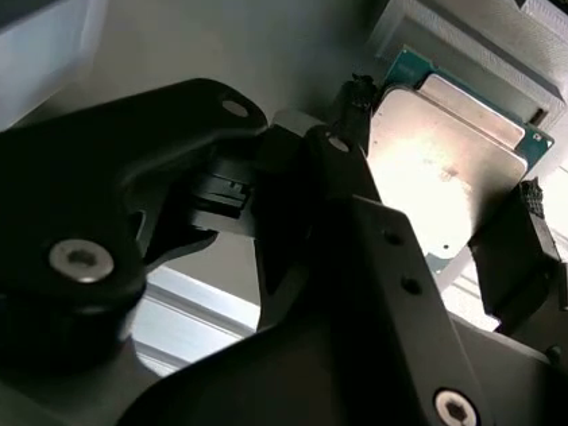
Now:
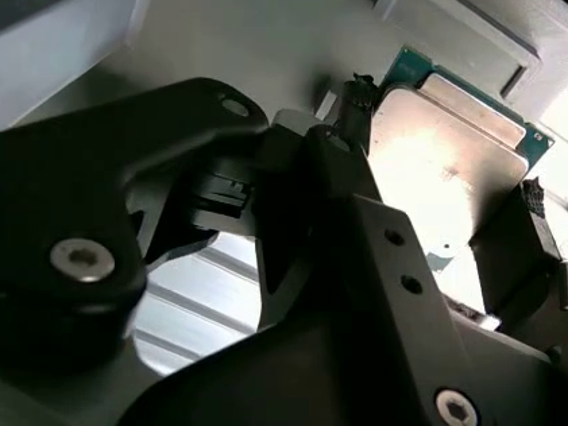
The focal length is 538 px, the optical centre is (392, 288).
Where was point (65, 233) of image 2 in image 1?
on the gripper
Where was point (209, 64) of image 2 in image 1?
hidden
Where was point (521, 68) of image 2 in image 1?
[541, 110]
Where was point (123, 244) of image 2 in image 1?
on the gripper
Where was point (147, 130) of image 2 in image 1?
on the gripper
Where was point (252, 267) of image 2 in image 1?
[233, 320]
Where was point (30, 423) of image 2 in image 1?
on the gripper
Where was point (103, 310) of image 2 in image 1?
on the gripper
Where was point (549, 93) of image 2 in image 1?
out of view
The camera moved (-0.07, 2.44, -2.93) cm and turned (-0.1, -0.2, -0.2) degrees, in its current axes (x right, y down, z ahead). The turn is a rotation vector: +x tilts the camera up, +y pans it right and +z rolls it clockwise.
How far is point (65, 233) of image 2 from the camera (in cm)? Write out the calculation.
In image 1: it moves with the camera, so can't triangulate
Depth ~ 6.6 cm
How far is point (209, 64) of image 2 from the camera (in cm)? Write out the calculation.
In image 1: hidden, so can't triangulate
Depth ~ 19.7 cm
